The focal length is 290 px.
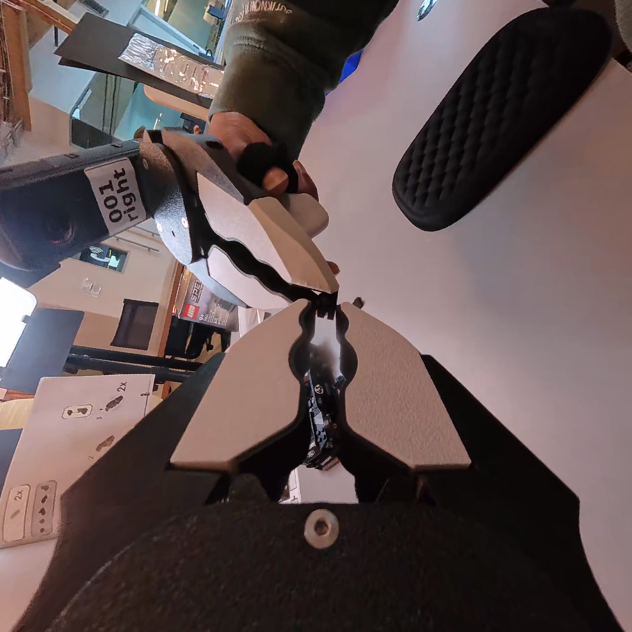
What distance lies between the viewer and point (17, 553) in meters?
0.298

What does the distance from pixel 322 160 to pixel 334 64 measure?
15.27 inches

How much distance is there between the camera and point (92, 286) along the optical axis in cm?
470.4

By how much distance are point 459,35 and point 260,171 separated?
0.363 meters

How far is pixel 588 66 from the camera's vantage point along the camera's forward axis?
0.207 m

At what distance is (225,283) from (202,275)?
0.030 meters

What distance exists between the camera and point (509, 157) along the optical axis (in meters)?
0.239

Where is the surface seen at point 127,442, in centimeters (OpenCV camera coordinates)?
(-4.2, 2.9, 6.7)

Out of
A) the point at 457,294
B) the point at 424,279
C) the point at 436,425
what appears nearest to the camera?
the point at 436,425

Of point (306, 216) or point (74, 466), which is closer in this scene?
point (306, 216)

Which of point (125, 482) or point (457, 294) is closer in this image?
point (125, 482)

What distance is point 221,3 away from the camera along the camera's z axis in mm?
4999

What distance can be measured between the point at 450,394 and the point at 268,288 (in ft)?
0.347

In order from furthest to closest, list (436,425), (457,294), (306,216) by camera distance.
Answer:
(457,294) > (306,216) > (436,425)

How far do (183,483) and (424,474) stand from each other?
49 mm

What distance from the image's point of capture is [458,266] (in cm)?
26.4

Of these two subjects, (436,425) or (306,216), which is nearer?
(436,425)

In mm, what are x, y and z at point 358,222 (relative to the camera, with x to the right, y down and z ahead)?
(62, -132, 421)

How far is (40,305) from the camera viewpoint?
4204 mm

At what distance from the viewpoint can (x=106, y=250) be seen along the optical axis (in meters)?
5.011

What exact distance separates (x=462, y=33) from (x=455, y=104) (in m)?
0.127

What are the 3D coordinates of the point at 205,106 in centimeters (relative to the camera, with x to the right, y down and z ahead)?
(-35.5, -67.9, 100.0)

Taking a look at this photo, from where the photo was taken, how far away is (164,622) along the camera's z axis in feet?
0.127
